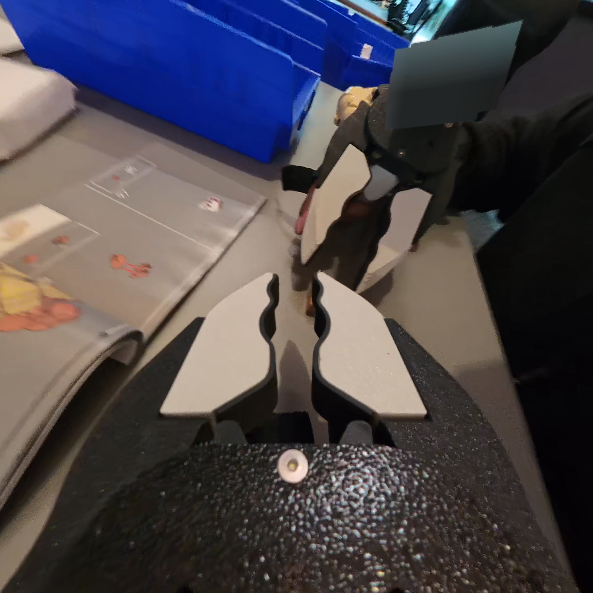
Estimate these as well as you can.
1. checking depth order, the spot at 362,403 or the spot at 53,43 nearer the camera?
the spot at 362,403
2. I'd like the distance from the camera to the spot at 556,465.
18.5 cm
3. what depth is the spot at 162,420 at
6.1 cm
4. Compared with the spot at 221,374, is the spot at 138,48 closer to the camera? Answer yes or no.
no
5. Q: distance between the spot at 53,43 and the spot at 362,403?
41.2 cm
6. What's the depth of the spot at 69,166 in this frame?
20.8 cm
